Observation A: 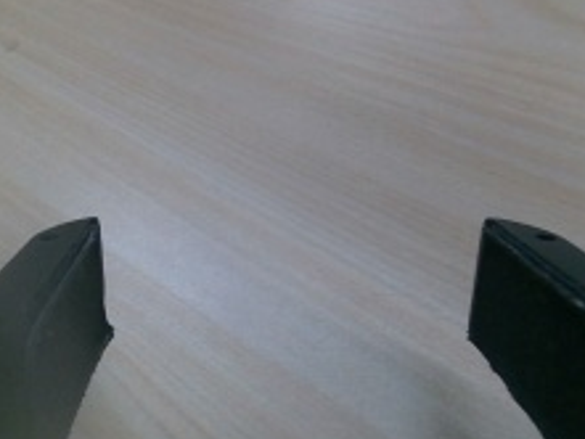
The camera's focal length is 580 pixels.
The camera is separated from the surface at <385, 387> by five inches.
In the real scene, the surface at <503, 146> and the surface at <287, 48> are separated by three inches, point to point.
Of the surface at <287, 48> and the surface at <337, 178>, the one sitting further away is the surface at <287, 48>.
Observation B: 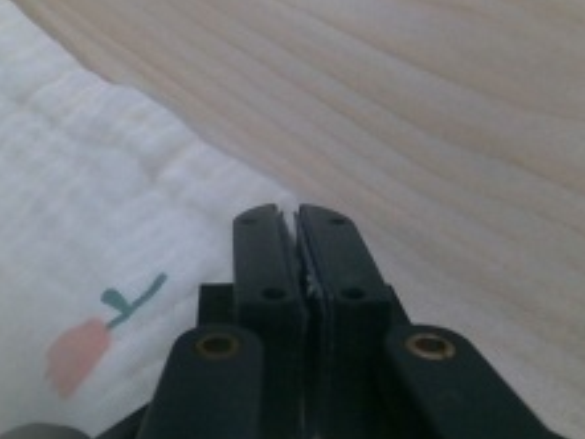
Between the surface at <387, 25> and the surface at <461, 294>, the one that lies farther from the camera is the surface at <387, 25>.
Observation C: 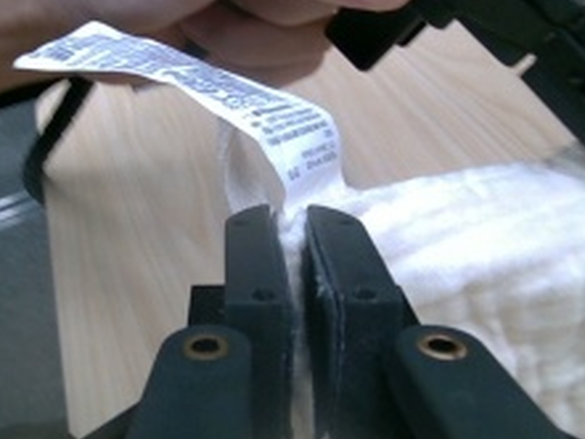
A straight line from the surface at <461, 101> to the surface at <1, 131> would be fifty-six inches long.
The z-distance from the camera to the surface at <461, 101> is twelve inches.
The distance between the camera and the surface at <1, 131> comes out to fifty-six inches.
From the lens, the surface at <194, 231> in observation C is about ten inches away.
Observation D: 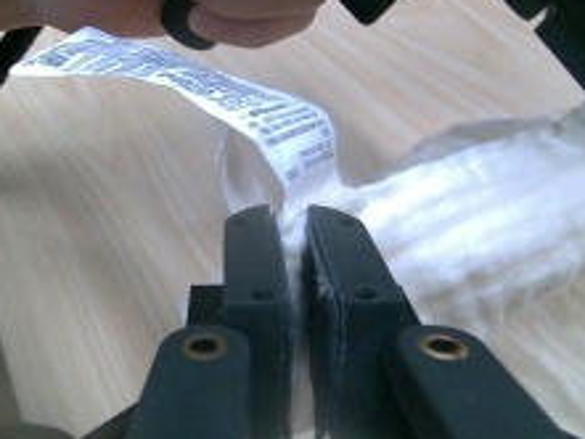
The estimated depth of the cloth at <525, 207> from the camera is five inches.
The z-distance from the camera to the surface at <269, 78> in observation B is five inches.
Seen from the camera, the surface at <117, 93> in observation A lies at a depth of seven inches.
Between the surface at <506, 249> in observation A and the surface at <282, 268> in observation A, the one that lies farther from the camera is the surface at <282, 268> in observation A.
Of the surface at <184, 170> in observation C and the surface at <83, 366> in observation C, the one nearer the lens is the surface at <83, 366> in observation C.
